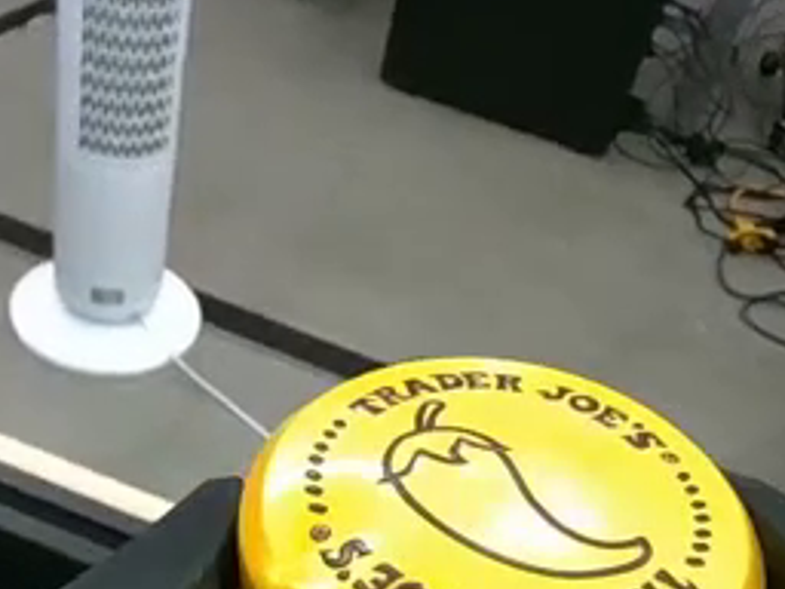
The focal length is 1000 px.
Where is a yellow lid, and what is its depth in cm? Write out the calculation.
Pixel: (504, 572)
Edges: (243, 585), (762, 585)
Size in pixels = 762 - 243 = 519 px
Actual size: about 4.3 cm
Depth = focal length * actual size / size in pixels = 1000 * 4.3 / 519 = 8.3 cm
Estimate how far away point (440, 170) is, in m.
2.28
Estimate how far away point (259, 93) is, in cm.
236.1
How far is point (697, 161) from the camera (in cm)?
260.4
